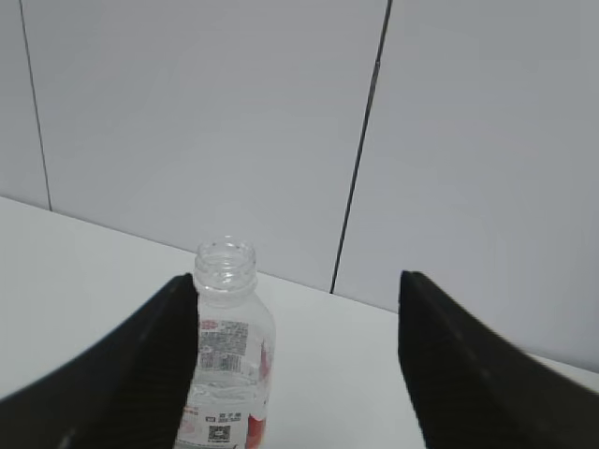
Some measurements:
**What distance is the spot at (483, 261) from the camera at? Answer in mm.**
472

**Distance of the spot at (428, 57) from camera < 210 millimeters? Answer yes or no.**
No

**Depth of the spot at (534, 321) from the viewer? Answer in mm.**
486

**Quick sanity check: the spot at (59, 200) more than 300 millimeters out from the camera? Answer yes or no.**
Yes

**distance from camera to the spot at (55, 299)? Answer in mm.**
492

